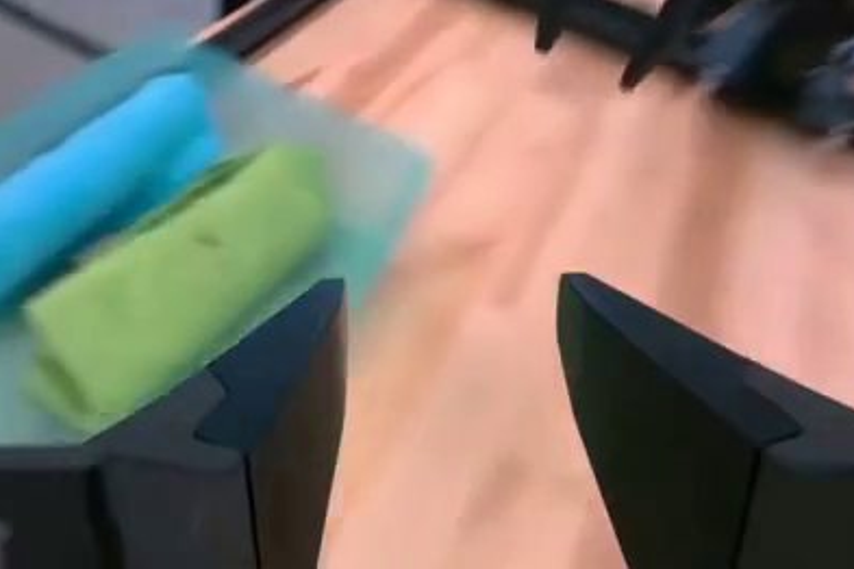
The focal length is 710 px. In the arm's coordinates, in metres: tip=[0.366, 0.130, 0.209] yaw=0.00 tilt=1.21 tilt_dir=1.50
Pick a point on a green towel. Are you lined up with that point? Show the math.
Green towel: at (140, 318)
Spot straight below the gripper: below the picture
Offset right in the picture ≈ -0.085 m
Offset up in the picture ≈ 0.112 m
Picture right, in the arm's axes = (cos(yaw), sin(yaw)) = (cos(0.00), sin(0.00)) = (1.000, 0.000)
Picture up, in the arm's axes = (-sin(yaw), cos(yaw)) = (0.000, 1.000)
Move = offset right × picture right + offset up × picture up = -0.085 × (1.000, 0.000) + 0.112 × (0.000, 1.000) = (-0.085, 0.112) m
Target = tip + move = (0.366, 0.130) + (-0.085, 0.112) = (0.281, 0.242) m
Distance to move = √((-0.085)² + 0.112²) = 0.141 m
Lined up (within 0.02 m)? 0.141 ≥ 0.02, so no
